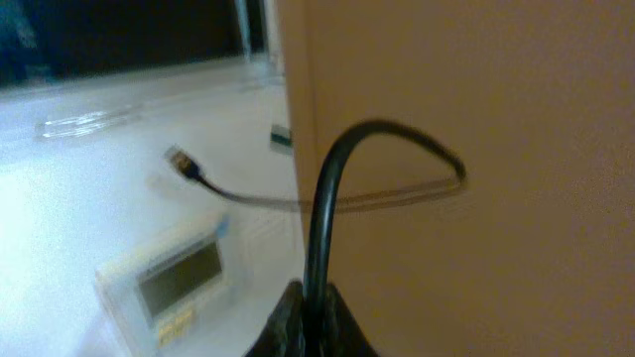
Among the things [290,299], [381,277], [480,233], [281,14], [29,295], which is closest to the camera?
[290,299]

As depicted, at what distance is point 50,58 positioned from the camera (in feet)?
0.79

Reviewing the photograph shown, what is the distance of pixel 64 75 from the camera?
248mm

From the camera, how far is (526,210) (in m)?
0.26

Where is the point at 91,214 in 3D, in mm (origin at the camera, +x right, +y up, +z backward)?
(-176, -29, -251)

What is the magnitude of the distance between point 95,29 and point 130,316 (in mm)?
252

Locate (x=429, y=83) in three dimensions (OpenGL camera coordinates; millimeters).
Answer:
(102, 84, -287)

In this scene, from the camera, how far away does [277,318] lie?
69 millimetres

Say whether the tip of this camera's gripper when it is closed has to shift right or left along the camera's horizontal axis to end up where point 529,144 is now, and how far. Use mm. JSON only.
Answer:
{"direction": "right", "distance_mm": 166}

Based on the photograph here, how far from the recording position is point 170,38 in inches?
11.90

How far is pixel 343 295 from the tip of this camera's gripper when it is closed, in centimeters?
40.3

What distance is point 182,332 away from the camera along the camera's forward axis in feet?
1.13

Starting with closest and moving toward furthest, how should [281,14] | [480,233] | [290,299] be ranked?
[290,299] → [480,233] → [281,14]

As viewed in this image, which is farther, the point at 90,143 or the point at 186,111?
the point at 186,111

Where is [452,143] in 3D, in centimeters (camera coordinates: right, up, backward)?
(12.4, 3.0, -28.8)

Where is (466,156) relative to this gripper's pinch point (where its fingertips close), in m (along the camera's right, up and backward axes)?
(0.134, 0.053, -0.188)

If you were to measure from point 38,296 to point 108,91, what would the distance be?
165mm

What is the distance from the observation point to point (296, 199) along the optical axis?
441 mm

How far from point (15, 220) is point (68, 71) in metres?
0.12

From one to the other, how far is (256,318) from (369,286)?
161mm

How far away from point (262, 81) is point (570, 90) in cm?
28.4

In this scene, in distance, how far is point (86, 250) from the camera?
25.6cm

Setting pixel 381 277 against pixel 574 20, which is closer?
pixel 574 20

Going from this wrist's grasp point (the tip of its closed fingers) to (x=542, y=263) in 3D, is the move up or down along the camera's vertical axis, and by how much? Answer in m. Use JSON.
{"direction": "down", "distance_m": 0.037}

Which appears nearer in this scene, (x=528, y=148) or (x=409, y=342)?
(x=528, y=148)

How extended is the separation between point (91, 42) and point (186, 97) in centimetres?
8.2

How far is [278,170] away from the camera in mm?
400
